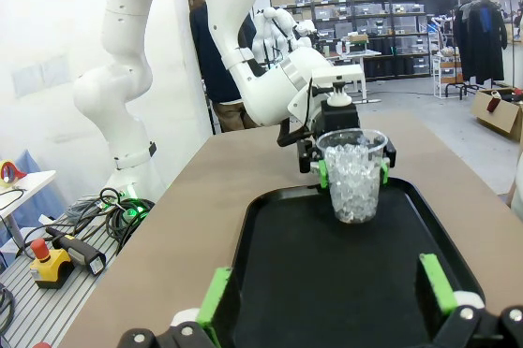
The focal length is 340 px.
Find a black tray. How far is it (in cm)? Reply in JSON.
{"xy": [325, 282], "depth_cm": 34.7}
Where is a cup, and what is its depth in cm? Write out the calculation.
Location: (352, 151)
Endpoints: (348, 129), (371, 218)
Span in pixels = sqrt((371 - 348)**2 + (218 - 129)**2) = 92 px
Real span ~ 12.2 cm
Distance from the camera = focal length * real span / span in pixels = 340 * 12.2 / 92 = 45.1 cm
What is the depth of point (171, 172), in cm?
202.4
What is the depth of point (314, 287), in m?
0.342
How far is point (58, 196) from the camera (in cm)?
206.6
